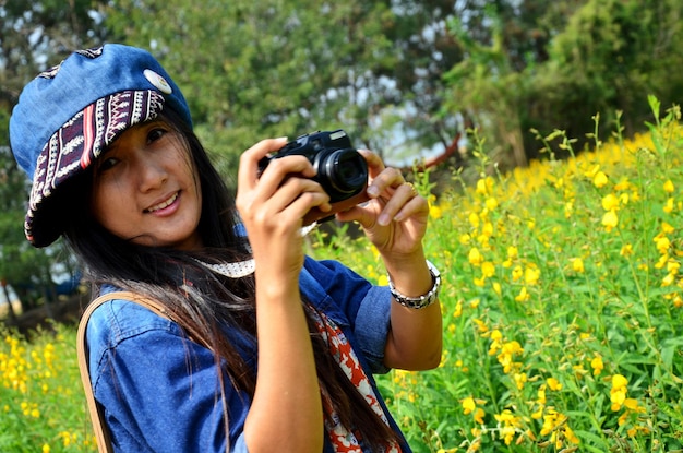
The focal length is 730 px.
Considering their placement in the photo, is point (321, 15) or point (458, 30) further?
point (458, 30)

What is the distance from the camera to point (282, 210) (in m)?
0.87

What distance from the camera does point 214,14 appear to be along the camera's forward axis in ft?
31.4

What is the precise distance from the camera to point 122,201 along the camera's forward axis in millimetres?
1104

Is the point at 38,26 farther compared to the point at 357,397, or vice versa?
the point at 38,26

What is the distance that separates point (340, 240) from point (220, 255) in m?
1.69

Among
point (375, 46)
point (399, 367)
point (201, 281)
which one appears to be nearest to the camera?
point (201, 281)

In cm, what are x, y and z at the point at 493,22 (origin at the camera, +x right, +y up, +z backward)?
(400, 537, -1920)

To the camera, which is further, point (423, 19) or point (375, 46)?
point (423, 19)

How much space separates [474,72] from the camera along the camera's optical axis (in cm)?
1355

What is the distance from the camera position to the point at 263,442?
0.88 m

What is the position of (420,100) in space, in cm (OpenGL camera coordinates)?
(234, 371, -2159)

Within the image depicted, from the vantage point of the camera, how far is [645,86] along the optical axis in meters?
12.6

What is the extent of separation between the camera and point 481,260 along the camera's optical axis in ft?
7.01

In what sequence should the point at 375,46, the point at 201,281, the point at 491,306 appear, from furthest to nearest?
the point at 375,46 → the point at 491,306 → the point at 201,281

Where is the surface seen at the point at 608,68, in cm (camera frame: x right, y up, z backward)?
(465, 276, -1272)

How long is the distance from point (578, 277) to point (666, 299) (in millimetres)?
351

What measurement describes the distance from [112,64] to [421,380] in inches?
49.8

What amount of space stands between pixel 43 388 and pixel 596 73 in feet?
37.2

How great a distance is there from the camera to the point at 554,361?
70.2 inches

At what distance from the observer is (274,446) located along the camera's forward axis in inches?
34.5

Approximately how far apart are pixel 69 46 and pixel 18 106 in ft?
40.4

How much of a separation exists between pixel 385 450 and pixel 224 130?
29.9 ft
